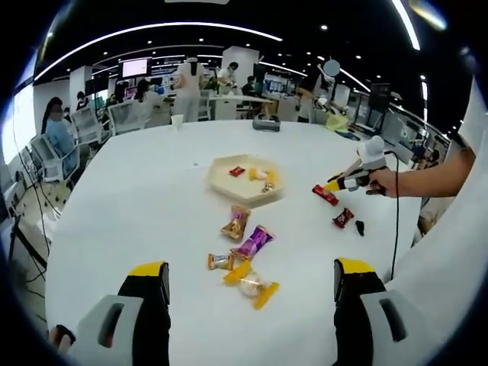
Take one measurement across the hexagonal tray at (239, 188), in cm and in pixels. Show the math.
Real size ≈ 22.3 cm
Edge pixels: (207, 179), (281, 179)
Size in the image = 281 - 207 = 74 px
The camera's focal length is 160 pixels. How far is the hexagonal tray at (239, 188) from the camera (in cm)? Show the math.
Distance = focal length · real size / size in the image = 160 · 22.3 / 74 = 48.2 cm
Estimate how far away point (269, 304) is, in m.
0.204
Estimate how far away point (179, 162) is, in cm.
60.2
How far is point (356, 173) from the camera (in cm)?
33.4
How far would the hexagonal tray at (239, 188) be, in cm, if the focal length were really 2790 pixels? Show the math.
Distance = focal length · real size / size in the image = 2790 · 22.3 / 74 = 840.8 cm
